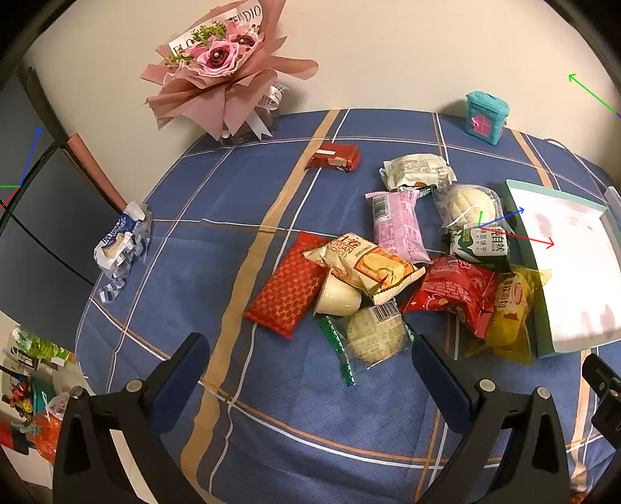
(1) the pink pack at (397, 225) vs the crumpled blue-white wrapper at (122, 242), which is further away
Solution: The crumpled blue-white wrapper
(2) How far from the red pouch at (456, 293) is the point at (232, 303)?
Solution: Approximately 9.0 inches
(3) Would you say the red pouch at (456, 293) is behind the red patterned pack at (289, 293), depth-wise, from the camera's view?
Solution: No
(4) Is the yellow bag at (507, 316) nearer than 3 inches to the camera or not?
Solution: No
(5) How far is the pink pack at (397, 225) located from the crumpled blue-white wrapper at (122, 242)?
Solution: Approximately 17.1 inches
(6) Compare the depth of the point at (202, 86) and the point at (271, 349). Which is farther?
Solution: The point at (202, 86)
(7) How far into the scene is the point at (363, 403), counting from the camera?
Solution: Approximately 7.0 inches
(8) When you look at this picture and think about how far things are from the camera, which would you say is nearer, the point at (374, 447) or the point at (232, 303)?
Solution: The point at (374, 447)
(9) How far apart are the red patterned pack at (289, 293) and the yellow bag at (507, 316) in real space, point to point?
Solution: Approximately 8.2 inches
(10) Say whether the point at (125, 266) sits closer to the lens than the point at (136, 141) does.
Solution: Yes
